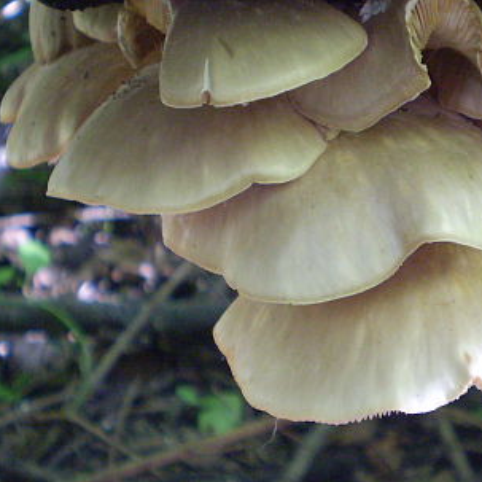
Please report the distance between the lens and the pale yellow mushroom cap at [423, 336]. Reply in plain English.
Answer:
The depth of the pale yellow mushroom cap at [423, 336] is 263 millimeters.
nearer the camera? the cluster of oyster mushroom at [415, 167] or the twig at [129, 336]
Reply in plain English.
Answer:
Looking at the cluster of oyster mushroom at [415, 167] and the twig at [129, 336], the camera sits closer to the cluster of oyster mushroom.
